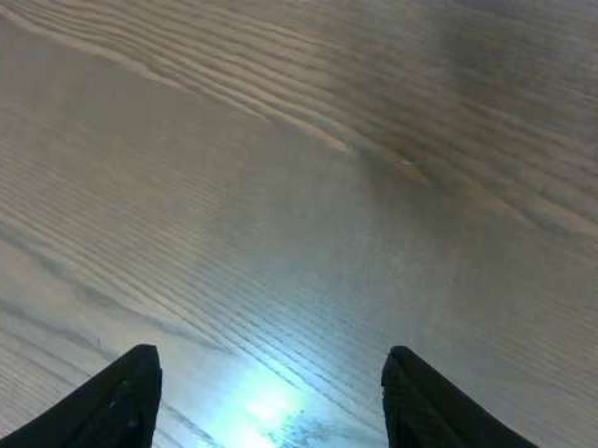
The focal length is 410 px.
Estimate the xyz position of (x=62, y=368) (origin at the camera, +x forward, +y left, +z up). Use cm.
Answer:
(33.3, 20.4, -12.6)

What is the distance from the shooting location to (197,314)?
1.061 feet

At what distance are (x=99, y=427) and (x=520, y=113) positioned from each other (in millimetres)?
335

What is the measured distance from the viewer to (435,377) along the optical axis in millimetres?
78

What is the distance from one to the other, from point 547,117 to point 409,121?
0.097m

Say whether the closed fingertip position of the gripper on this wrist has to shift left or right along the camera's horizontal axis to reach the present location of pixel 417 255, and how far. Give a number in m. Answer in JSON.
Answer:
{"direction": "right", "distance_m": 0.096}

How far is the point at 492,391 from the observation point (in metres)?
0.290

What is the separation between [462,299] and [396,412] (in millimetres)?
233

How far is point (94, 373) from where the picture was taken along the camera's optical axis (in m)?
0.328

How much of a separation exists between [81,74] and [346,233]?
28.8 centimetres

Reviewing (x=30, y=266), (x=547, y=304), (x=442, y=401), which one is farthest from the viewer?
(x=30, y=266)

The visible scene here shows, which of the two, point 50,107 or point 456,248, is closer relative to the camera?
point 456,248

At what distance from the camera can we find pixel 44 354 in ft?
1.104

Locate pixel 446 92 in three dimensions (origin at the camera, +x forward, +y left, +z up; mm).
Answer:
(319, -112, 101)

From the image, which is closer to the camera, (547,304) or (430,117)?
(547,304)

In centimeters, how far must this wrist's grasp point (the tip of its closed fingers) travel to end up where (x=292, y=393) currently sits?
23.2

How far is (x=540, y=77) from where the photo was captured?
31.1 centimetres

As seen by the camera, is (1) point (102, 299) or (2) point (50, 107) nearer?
(1) point (102, 299)

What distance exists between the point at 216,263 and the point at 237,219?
0.130 ft

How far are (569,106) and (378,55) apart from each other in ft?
0.471

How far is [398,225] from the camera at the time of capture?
31.2 cm

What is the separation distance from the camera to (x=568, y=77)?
12.12 inches

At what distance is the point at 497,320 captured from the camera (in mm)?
295

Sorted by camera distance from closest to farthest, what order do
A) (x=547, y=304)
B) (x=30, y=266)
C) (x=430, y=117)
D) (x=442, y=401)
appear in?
1. (x=442, y=401)
2. (x=547, y=304)
3. (x=430, y=117)
4. (x=30, y=266)

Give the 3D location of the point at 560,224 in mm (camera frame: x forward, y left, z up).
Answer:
(297, -183, 0)

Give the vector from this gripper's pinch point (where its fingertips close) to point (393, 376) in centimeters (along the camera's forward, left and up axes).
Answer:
(-0.4, -2.9, 0.0)

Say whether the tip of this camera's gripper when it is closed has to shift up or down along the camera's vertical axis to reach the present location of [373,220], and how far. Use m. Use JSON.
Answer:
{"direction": "up", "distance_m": 0.036}
